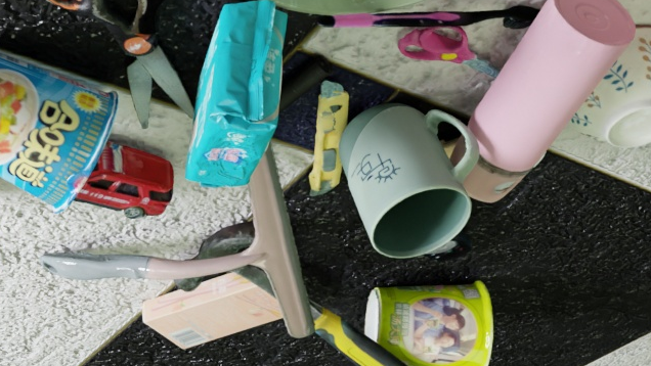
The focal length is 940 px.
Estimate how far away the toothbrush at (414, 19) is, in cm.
66.9
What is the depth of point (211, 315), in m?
0.99
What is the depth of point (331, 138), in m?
0.79
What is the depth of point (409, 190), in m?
0.71
